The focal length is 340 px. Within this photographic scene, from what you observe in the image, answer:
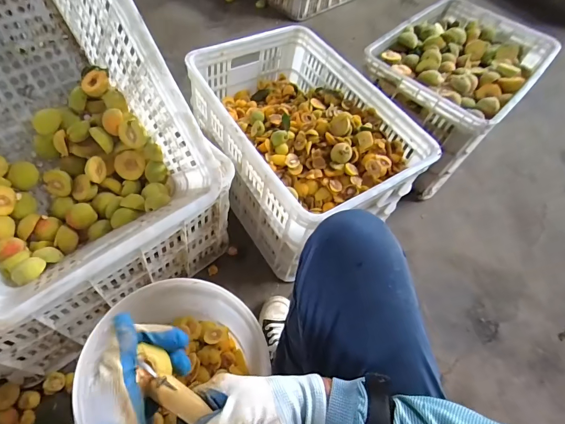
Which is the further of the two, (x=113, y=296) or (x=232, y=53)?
(x=232, y=53)

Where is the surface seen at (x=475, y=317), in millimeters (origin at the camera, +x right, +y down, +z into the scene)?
(456, 253, 854)

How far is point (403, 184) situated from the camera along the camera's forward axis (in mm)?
768

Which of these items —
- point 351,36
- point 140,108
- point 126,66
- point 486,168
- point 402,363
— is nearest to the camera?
point 402,363

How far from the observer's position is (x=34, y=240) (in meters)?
0.573

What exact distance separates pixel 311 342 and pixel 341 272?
92mm

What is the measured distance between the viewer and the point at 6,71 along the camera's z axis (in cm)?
57.7

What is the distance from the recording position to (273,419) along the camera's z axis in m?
0.291

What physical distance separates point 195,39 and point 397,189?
97.8 cm

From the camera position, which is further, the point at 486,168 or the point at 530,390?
the point at 486,168

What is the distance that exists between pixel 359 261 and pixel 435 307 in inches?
22.65

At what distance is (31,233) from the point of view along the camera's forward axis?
0.568 m

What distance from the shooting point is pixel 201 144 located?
1.592 ft

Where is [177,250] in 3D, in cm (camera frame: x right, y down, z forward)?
(-20.5, 7.4, 64.1)

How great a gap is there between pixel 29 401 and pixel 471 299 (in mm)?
983

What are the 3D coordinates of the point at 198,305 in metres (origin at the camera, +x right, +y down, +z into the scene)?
(-0.156, 0.173, 0.615)

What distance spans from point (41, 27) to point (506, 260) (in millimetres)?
1238

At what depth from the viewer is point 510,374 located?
0.781m

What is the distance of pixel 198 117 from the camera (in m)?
0.842

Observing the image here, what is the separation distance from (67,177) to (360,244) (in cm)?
54.5

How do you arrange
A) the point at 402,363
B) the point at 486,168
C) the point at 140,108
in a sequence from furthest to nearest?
the point at 486,168
the point at 140,108
the point at 402,363

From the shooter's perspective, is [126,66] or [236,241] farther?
[236,241]

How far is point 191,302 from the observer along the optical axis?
605 mm
